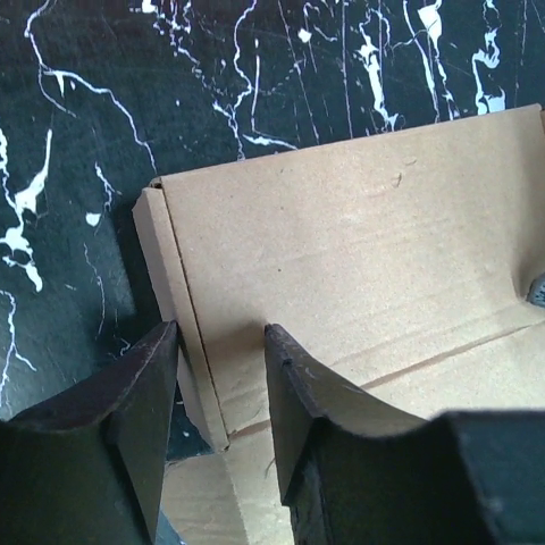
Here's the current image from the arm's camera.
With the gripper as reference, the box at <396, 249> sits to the right.
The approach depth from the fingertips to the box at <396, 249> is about 35 mm.
